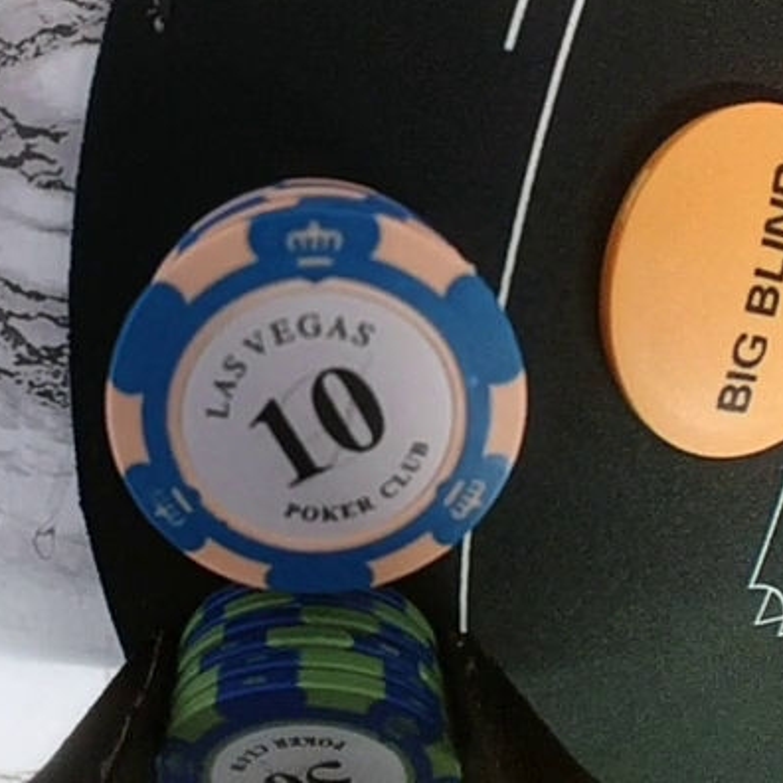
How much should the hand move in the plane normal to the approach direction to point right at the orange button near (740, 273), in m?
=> right 0.056; up 0.062
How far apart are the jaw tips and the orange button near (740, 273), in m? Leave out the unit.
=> 0.084
